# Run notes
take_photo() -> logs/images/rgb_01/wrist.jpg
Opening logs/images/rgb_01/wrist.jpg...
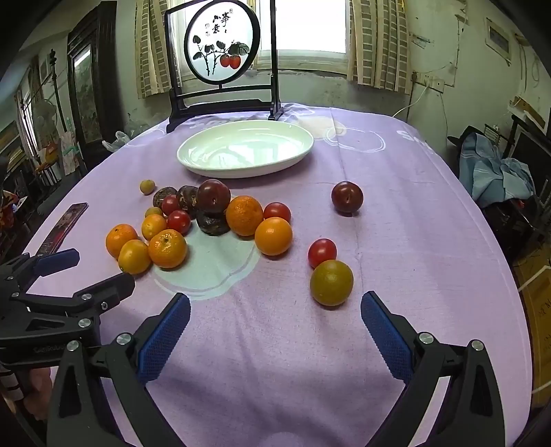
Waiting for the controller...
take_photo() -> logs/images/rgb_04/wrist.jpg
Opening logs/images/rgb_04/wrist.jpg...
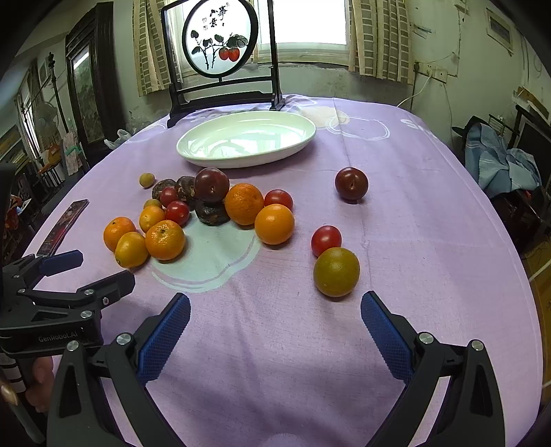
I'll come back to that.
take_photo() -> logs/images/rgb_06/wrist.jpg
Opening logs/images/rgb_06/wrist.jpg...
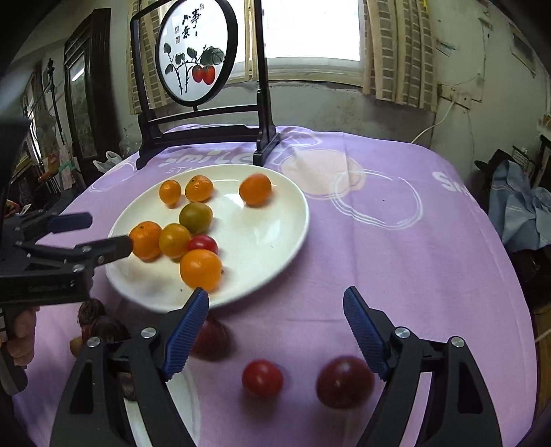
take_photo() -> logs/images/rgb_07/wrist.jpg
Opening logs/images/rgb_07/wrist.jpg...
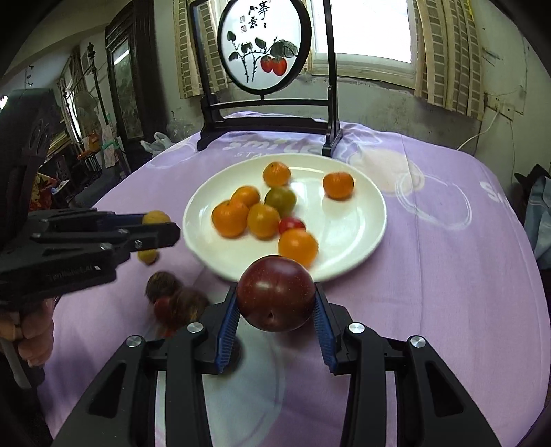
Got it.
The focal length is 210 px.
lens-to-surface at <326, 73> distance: 0.790 m
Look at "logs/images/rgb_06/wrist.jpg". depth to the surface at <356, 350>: 0.146 m
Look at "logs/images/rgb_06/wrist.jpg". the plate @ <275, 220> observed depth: 0.259 m
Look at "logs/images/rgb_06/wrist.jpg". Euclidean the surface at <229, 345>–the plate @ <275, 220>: 0.154 m
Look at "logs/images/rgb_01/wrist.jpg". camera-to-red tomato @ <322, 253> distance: 0.193 m
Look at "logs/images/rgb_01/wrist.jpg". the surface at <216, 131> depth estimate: 0.433 m
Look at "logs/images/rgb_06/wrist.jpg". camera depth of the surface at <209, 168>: 0.324 m
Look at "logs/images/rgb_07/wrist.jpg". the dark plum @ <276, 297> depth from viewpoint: 0.093 m
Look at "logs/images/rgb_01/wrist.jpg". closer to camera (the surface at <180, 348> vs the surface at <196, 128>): the surface at <180, 348>
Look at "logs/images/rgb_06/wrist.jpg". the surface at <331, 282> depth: 0.198 m
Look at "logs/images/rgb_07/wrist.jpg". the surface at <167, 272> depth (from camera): 0.213 m
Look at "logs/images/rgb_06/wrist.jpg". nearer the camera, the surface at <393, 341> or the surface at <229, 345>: the surface at <393, 341>
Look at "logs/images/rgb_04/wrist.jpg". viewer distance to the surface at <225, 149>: 0.362 m
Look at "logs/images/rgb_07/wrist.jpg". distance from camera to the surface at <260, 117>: 0.473 m
